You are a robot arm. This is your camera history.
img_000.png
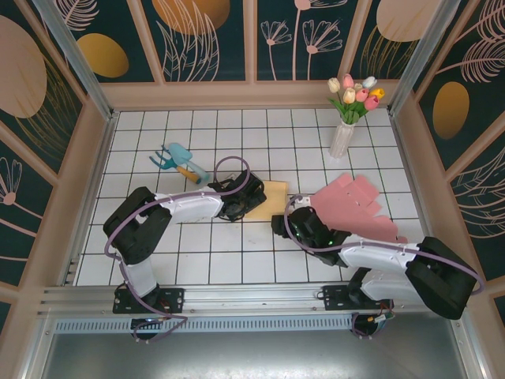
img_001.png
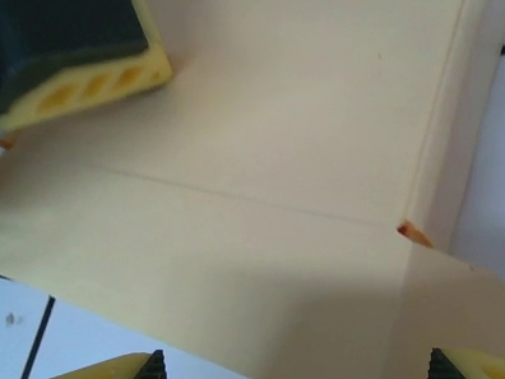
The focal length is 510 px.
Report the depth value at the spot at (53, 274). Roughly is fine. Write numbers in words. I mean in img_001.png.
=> fourteen centimetres
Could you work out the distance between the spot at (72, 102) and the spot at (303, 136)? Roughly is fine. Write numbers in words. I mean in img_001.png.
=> six centimetres
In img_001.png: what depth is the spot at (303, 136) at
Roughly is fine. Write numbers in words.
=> twelve centimetres
